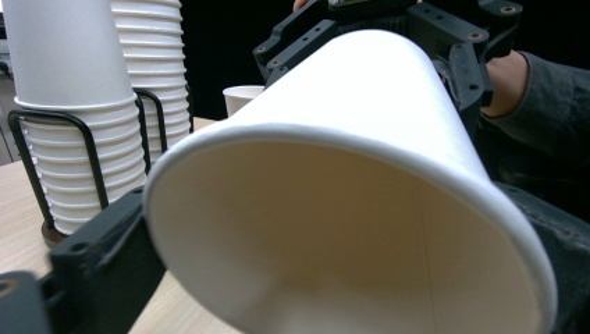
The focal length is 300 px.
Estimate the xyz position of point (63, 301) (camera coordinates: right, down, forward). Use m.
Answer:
(-0.041, 0.024, 0.053)

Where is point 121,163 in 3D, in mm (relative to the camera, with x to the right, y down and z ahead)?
(-151, -3, 262)

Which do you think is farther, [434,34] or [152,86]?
[152,86]

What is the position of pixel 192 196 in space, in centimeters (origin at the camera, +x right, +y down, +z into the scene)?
(-2.1, 0.6, 6.3)

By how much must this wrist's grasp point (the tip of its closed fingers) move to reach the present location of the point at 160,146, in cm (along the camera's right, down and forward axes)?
(-15.7, -3.0, 21.7)

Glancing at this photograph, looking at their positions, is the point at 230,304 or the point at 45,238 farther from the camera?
the point at 45,238

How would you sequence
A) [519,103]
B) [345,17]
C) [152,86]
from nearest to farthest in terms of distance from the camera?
[345,17], [519,103], [152,86]

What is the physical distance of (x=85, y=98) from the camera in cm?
22.8

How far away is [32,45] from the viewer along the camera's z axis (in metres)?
0.210

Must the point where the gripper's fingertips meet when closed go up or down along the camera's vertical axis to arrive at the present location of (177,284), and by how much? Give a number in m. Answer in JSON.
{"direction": "down", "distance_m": 0.088}

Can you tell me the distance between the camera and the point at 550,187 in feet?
1.003

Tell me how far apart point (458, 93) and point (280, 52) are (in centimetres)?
10.0

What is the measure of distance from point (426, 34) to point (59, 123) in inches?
10.06

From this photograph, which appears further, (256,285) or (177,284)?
(177,284)

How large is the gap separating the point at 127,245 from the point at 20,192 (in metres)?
0.401

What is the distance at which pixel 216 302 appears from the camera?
0.077 meters

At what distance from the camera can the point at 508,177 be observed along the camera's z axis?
0.323m

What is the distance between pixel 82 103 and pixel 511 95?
13.60 inches

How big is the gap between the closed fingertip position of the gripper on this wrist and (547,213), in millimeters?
68

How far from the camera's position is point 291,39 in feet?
0.584

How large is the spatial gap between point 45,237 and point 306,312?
11.39 inches

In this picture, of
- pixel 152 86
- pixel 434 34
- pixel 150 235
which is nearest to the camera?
pixel 150 235

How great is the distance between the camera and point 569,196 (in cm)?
30.5

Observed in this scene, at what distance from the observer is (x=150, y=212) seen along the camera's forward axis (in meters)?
0.063

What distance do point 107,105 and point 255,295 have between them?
0.226 meters

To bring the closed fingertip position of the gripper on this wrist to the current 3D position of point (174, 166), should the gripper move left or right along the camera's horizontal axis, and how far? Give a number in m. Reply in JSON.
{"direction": "left", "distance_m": 0.032}

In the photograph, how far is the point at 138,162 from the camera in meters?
0.281
